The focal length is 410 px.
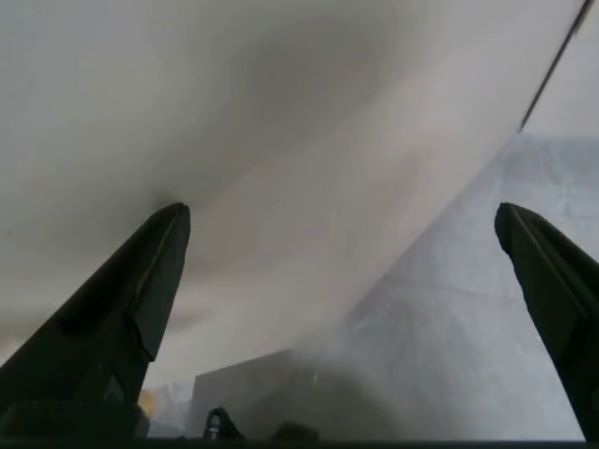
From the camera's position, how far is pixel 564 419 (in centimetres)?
54.8

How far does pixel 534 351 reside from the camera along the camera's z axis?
0.576 metres

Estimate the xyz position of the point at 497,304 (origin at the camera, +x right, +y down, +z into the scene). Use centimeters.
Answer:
(30.1, 12.3, 60.6)

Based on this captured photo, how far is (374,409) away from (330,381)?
8.2cm

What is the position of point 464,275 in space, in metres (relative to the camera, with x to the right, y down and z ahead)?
(0.260, 0.079, 0.629)

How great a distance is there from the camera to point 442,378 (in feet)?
1.986

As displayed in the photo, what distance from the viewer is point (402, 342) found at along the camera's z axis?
63.4 cm

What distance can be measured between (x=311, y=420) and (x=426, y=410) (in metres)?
0.184

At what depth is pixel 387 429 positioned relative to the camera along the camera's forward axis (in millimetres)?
617

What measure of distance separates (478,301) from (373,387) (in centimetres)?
21.1

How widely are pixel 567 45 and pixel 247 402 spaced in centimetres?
66.7

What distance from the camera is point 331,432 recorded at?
64.5 cm

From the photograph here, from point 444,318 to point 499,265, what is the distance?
119 millimetres

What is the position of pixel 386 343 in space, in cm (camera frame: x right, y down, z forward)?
(13.8, 18.9, 64.2)

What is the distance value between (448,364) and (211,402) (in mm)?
411

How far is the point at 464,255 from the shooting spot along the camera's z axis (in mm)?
635

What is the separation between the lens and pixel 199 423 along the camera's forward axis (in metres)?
0.731

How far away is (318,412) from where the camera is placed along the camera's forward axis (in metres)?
0.657
